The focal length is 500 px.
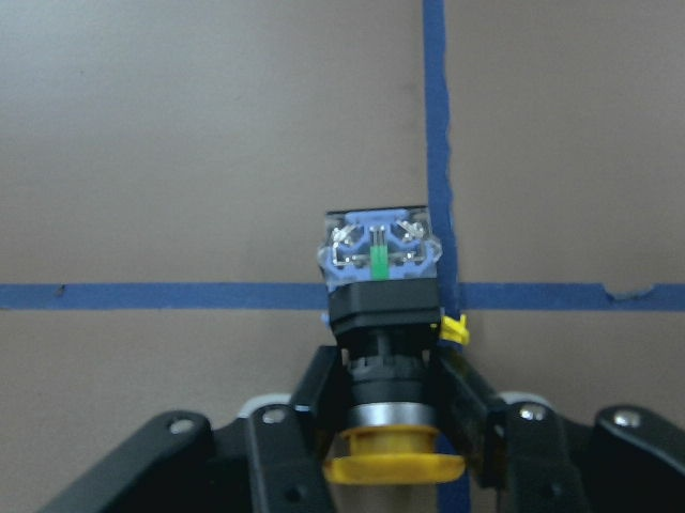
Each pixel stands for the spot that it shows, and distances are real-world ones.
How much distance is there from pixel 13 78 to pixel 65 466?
0.172 m

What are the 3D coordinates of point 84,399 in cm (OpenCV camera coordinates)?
(-8.9, 4.8, 16.6)

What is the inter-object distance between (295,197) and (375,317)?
6.9 cm

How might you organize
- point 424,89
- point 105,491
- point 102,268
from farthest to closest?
point 424,89 > point 102,268 > point 105,491

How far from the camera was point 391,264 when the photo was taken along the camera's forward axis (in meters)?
0.149

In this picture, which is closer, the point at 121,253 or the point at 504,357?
the point at 504,357

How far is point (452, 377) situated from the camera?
13.4 centimetres

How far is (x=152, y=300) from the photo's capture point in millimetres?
178

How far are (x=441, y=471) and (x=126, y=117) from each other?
0.184m

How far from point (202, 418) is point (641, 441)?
0.287 ft

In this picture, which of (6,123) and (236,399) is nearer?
(236,399)

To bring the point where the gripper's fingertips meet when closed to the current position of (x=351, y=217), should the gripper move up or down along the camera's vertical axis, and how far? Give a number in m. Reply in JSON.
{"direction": "up", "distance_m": 0.050}

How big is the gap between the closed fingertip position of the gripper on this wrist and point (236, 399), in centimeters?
5.0

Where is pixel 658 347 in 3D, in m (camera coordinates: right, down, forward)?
(0.099, 0.030, 0.160)

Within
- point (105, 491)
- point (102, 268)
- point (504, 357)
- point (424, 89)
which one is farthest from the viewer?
point (424, 89)

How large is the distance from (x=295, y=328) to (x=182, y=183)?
7.6 cm

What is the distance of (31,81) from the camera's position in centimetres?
22.2

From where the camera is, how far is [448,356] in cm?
14.8

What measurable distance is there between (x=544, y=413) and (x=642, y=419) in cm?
1.8

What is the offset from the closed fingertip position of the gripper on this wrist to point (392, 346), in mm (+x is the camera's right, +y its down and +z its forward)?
(0, -13, -19)

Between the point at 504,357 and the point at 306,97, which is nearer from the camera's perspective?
the point at 504,357

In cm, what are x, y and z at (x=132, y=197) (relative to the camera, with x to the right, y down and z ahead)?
(-8.5, -2.3, 19.5)

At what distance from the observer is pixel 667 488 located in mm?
87

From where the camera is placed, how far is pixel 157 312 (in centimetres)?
17.6

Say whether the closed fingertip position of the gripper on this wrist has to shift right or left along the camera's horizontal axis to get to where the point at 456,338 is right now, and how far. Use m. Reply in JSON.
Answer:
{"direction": "right", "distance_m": 0.020}

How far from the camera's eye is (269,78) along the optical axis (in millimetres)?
214

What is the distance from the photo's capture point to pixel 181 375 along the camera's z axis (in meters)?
0.167
